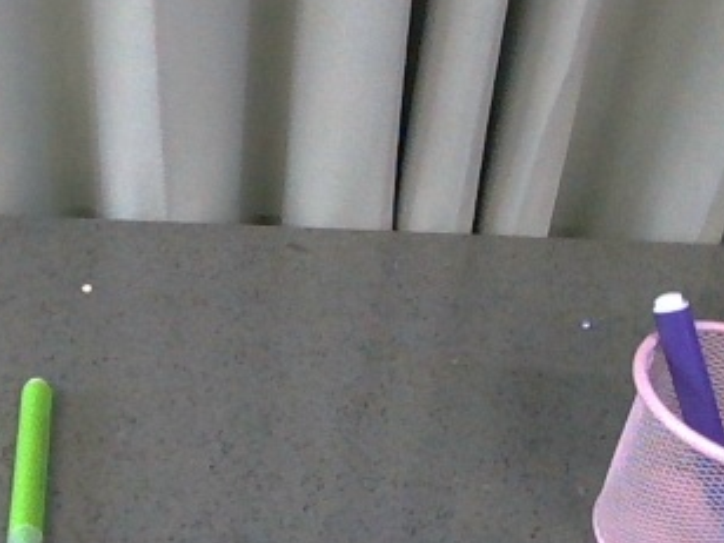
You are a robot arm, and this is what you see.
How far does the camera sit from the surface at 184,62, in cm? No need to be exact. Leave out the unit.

58

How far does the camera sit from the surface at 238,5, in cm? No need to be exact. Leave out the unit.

58

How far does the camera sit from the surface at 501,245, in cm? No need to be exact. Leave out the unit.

67

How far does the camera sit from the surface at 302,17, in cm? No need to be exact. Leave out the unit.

59

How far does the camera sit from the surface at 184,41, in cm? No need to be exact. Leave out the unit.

57

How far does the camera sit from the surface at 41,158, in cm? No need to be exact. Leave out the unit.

64

